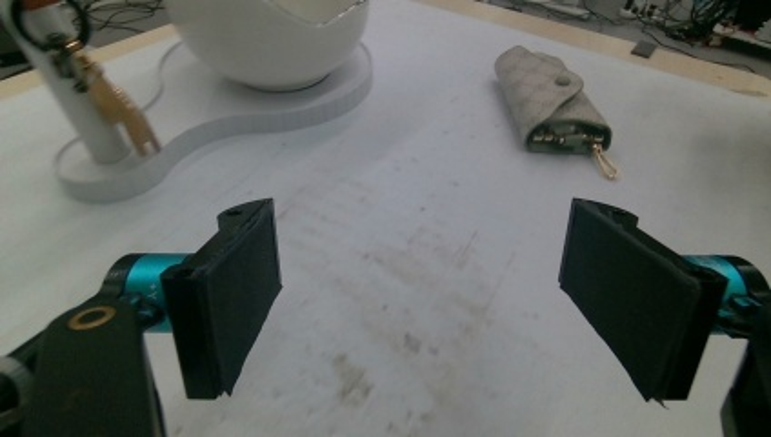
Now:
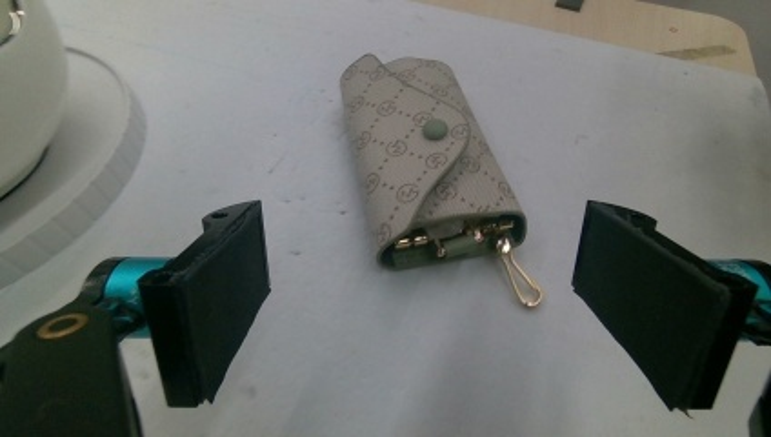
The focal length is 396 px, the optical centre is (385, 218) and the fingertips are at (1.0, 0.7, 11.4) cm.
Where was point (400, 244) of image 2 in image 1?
[536, 138]
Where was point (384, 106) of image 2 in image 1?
[530, 70]
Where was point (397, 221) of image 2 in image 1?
[542, 115]
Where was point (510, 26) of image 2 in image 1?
[599, 53]
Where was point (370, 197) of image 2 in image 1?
[523, 108]
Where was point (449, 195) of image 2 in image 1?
[570, 110]
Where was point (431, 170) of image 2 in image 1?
[561, 96]
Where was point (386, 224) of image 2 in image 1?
[535, 117]
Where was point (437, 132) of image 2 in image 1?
[564, 81]
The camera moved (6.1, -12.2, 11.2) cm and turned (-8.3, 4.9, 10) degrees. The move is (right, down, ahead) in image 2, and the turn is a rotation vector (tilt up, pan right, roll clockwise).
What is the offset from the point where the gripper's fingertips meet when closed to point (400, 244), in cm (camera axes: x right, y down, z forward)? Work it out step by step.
In image 1: (536, 138)
Lens distortion: small
With the camera's turn undone = (536, 138) rotated by (8.3, -4.9, -10) degrees = (483, 56)
Parallax in y = 56 − 244 = -188 px
Pixels from centre = 56 − 218 = -162 px
Depth = (focal length × move down − pixels from centre × move ahead) ÷ parallax = (396 × (-12.2) − (-162) × 11.2) ÷ (-188) = (-4831.2 − (-1814.4)) ÷ (-188) = -3016.8 ÷ (-188) = 16.0 cm
Right of the camera = (x − centre x) × depth ÷ focal length = (400 − 385) × 16.0 ÷ 396 = 0.6 cm
Down from the camera = (y − centre y) × depth ÷ focal length = (244 − 218) × 16.0 ÷ 396 = 1.1 cm
Offset = (right, down, depth) − fingertips = (0.6, 1.1, 16.0) − (1.0, 0.7, 11.4) = (-0.4, 0.4, 4.6) cm
Is that point where the fingertips would close? no
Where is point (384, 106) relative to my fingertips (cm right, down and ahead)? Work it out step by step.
In image 1: (530, 70)
Lens distortion: small
With the camera's turn undone = (530, 70) rotated by (8.3, -4.9, -10) degrees = (468, -16)
Parallax in y = -16 − 106 = -122 px
Pixels from centre = -16 − 218 = -234 px
Depth = (focal length × move down − pixels from centre × move ahead) ÷ parallax = (396 × (-12.2) − (-234) × 11.2) ÷ (-122) = (-4831.2 − (-2620.8)) ÷ (-122) = -2210.4 ÷ (-122) = 18.1 cm
Right of the camera = (x − centre x) × depth ÷ focal length = (384 − 385) × 18.1 ÷ 396 = 0.0 cm
Down from the camera = (y − centre y) × depth ÷ focal length = (106 − 218) × 18.1 ÷ 396 = -5.1 cm
Offset = (right, down, depth) − fingertips = (0.0, -5.1, 18.1) − (1.0, 0.7, 11.4) = (-1.0, -5.8, 6.7) cm
Is that point where the fingertips would close? no
